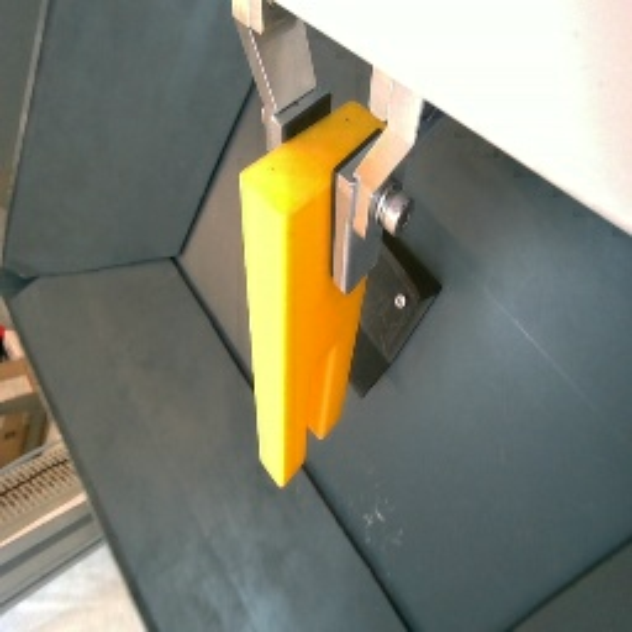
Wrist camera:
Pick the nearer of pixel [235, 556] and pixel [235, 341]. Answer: Between pixel [235, 556] and pixel [235, 341], the lens is nearest to pixel [235, 556].
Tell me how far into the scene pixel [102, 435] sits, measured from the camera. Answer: The image puts pixel [102, 435] at a depth of 46.6 cm.
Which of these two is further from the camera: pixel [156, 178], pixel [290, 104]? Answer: Given pixel [156, 178] and pixel [290, 104], the farther one from the lens is pixel [156, 178].
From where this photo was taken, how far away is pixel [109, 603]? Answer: The camera sees pixel [109, 603] at a depth of 47.7 cm.
